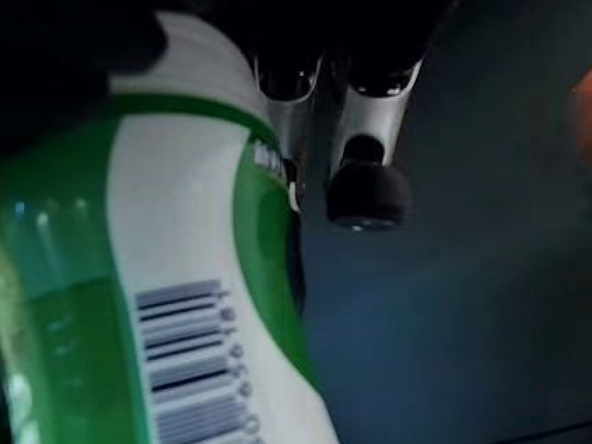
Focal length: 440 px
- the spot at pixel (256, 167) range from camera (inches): 2.8
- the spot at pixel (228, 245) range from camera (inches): 2.4
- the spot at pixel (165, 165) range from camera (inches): 2.4
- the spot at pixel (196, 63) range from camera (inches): 2.7
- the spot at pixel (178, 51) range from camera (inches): 2.6
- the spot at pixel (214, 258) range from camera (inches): 2.3
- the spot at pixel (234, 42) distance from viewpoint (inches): 2.9
